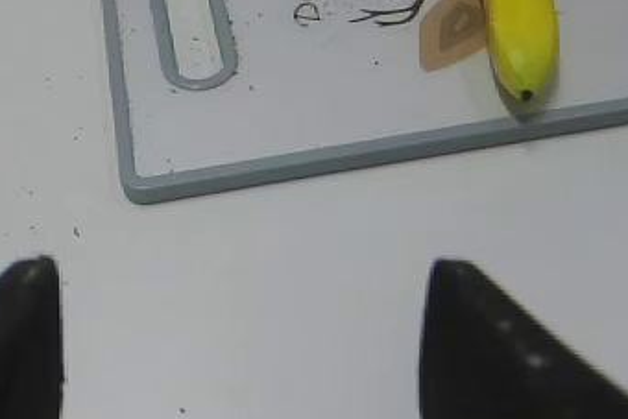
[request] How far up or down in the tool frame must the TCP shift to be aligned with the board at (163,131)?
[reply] 10.5cm down
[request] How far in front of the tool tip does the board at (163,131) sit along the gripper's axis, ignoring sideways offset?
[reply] 30.7cm
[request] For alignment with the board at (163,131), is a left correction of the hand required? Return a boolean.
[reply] true
